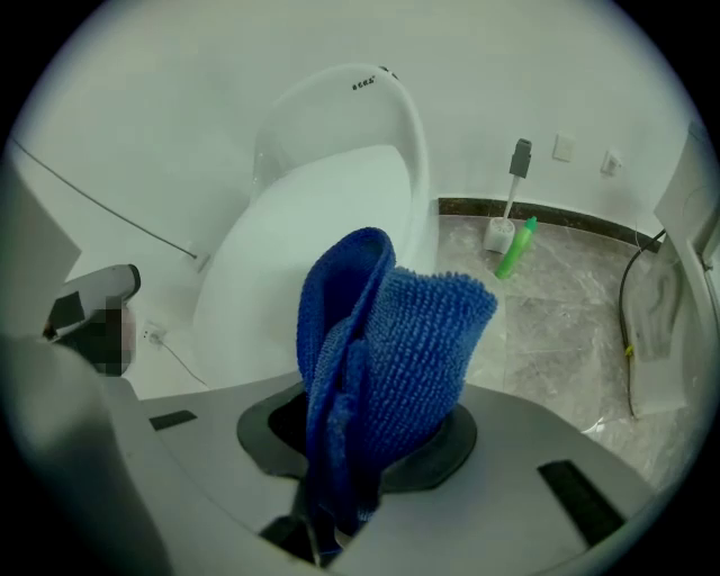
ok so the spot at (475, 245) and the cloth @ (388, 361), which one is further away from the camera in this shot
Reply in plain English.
The spot at (475, 245), it's more distant.

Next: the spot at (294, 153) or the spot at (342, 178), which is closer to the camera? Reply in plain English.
I'd say the spot at (342, 178).

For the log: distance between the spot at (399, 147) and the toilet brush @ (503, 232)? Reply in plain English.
Around 51.6 cm.

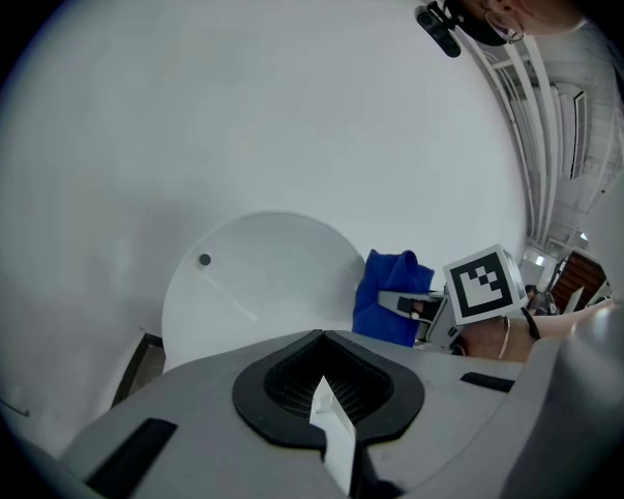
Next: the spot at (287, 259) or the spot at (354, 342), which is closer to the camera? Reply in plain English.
I'd say the spot at (354, 342).

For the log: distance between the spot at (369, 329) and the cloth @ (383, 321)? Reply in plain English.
Around 2.8 cm.

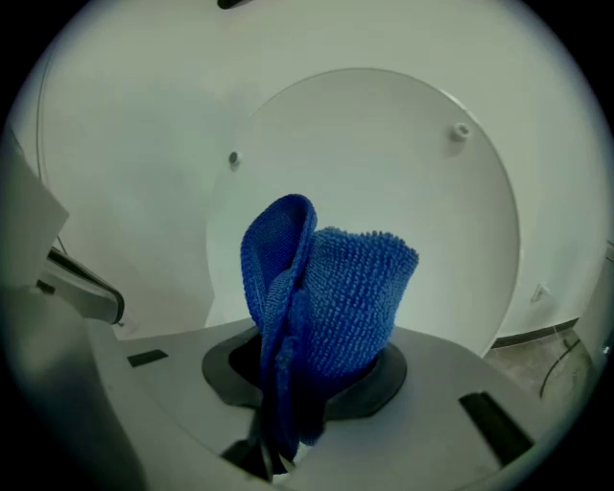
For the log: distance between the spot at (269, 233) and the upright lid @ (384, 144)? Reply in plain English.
Around 14.8 cm.

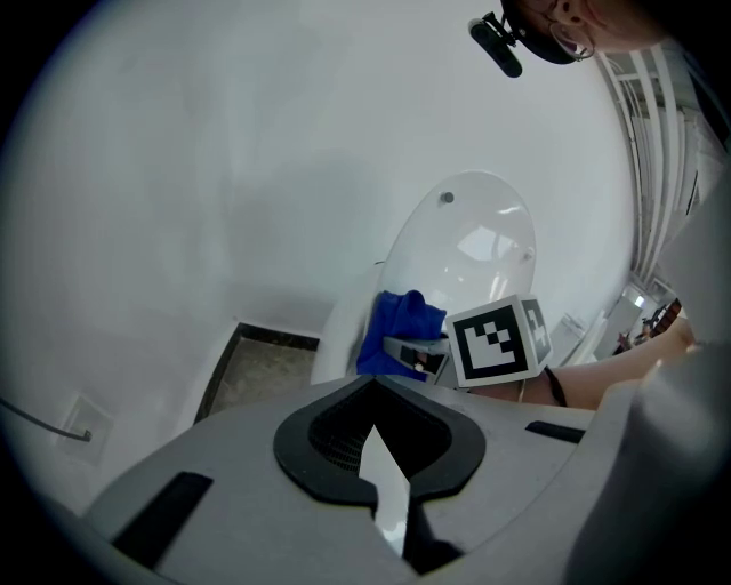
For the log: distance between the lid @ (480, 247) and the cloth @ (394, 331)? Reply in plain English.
Around 23.7 cm.

